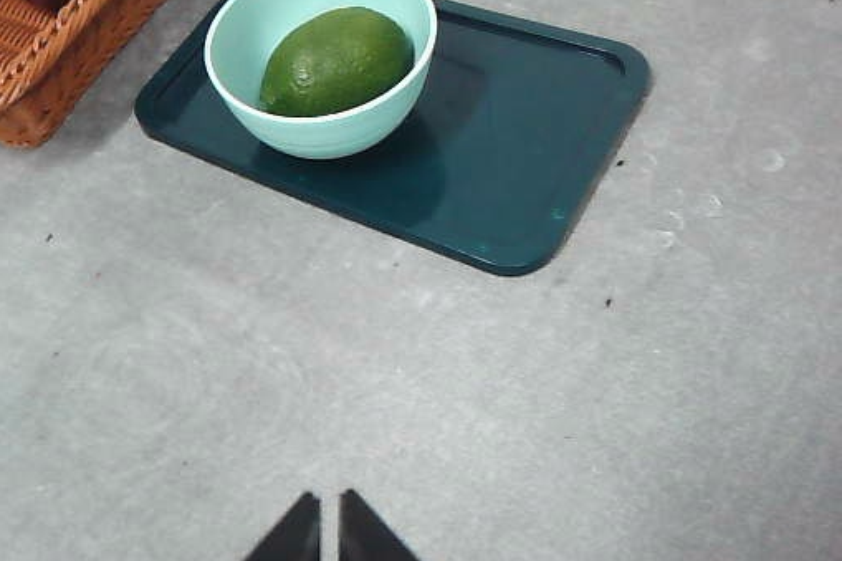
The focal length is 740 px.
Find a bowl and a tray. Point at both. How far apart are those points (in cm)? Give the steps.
Bowl: pixel (235, 88), depth ≈ 40.4 cm
Tray: pixel (528, 158), depth ≈ 39.5 cm
Offset in the image plane ≈ 16.1 cm
Depth offset = 40.4 − 39.5 = 0.9 cm
Distance = √(offset in the image plane² + depth offset²) = √(16.1² + 0.9²) = 16.1 cm
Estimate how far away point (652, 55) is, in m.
0.42
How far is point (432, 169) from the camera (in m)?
0.40
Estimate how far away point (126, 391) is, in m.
0.37
